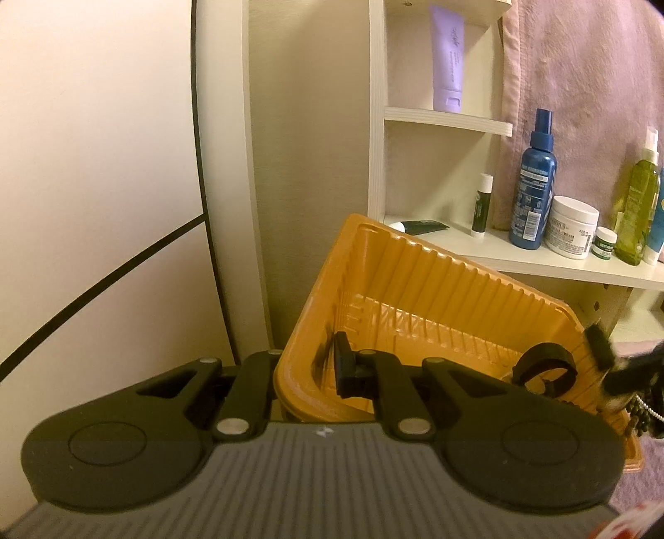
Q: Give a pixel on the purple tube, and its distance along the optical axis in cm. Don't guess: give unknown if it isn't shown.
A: (448,54), 21 centimetres
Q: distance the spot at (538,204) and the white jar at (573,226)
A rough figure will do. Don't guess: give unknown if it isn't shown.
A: 5 centimetres
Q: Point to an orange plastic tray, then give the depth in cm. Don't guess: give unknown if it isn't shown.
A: (436,290), 24 centimetres
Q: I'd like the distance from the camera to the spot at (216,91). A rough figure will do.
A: 28 centimetres
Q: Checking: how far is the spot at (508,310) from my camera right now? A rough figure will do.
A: 24 centimetres
